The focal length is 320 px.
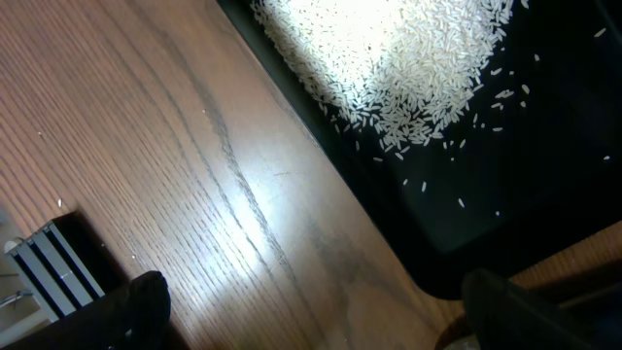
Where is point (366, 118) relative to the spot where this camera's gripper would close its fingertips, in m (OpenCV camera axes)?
(0.036, -0.072, 0.114)

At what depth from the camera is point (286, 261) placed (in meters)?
0.241

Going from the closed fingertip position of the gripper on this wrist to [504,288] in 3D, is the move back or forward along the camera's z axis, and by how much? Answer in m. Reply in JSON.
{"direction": "back", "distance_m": 0.018}

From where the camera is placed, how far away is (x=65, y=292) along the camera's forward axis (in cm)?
25.6

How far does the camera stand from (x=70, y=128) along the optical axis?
0.807ft

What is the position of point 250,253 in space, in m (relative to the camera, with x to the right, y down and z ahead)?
(-0.049, 0.060, 0.244)

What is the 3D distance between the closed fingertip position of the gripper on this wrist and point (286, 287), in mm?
160

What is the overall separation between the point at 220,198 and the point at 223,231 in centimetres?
2.6

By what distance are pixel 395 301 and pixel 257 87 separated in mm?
185

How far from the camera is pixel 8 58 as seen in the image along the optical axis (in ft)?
0.795

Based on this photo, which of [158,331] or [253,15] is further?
[253,15]

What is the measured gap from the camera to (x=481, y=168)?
0.673ft

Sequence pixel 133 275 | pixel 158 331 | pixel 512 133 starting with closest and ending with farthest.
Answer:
pixel 158 331
pixel 512 133
pixel 133 275

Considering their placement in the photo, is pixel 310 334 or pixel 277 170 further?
pixel 310 334

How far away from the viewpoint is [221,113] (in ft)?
0.739

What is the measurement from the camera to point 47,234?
0.812ft

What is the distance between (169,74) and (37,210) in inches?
6.74

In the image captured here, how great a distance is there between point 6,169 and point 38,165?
0.103ft

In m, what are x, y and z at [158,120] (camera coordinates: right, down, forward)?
(-0.115, -0.041, 0.234)

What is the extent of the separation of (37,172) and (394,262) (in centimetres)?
29.6

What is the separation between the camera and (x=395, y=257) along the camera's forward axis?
0.230 meters

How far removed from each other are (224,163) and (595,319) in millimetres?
260

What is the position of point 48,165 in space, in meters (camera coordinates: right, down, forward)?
(-0.218, -0.008, 0.255)

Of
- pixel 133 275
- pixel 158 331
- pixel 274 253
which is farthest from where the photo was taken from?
pixel 133 275

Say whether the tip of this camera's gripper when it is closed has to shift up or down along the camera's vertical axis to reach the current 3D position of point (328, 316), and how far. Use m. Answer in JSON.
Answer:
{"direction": "down", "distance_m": 0.076}

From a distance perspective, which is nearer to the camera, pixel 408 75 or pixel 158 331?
pixel 158 331

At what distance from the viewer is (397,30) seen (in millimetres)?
196
